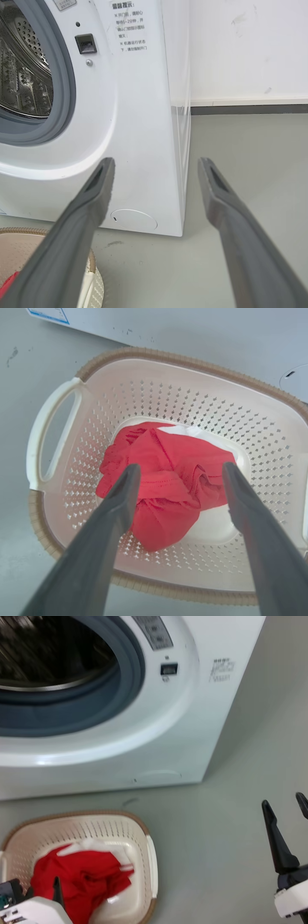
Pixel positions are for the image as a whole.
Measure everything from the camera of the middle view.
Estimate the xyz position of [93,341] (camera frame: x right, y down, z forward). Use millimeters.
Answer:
(-113, -228, 410)

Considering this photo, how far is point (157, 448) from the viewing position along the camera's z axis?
0.963ft

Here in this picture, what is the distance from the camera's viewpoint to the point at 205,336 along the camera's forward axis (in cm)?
29.7

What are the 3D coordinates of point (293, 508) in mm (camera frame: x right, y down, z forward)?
(178, 61, 248)

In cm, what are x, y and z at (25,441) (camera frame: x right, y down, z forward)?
(-21.2, -3.4, 38.1)

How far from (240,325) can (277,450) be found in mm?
181

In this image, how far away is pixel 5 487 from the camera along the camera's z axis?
368 millimetres

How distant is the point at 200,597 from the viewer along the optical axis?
7.43 inches

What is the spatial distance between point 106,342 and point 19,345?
6.26 inches

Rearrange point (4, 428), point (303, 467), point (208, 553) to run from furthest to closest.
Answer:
point (4, 428), point (208, 553), point (303, 467)

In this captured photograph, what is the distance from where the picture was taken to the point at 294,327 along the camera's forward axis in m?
0.229

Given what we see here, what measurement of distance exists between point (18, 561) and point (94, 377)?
30.0cm

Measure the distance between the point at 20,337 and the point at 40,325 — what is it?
0.145 feet

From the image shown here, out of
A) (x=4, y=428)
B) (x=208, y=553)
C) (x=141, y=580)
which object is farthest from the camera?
(x=4, y=428)

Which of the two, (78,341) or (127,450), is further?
(78,341)

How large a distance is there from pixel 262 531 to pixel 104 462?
0.290 meters

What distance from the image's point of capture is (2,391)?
0.399 metres

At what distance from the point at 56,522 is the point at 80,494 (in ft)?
0.236

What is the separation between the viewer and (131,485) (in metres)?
0.101

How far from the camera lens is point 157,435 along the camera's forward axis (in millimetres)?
297

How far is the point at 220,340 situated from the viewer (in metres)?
0.295

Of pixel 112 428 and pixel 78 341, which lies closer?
pixel 112 428

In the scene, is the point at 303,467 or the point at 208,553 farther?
the point at 208,553
